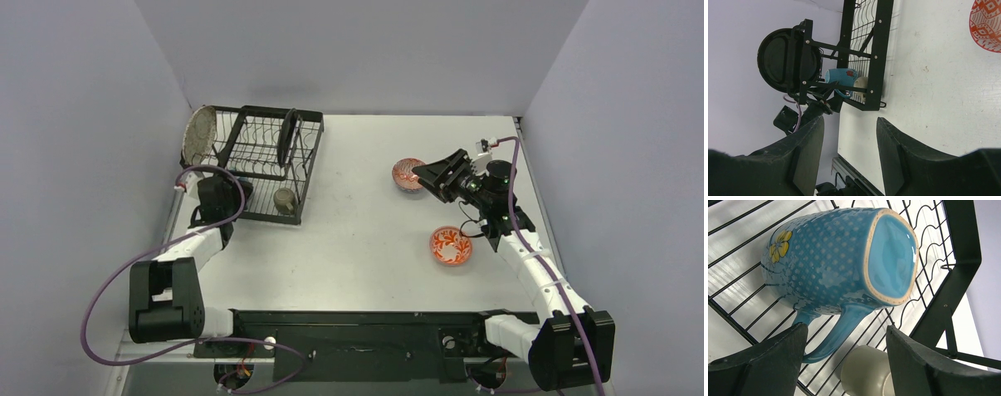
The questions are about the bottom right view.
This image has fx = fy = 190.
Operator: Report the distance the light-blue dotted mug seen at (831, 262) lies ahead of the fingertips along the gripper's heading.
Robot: About 0.3 inches.
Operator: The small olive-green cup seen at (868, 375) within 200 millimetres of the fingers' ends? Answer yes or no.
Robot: yes
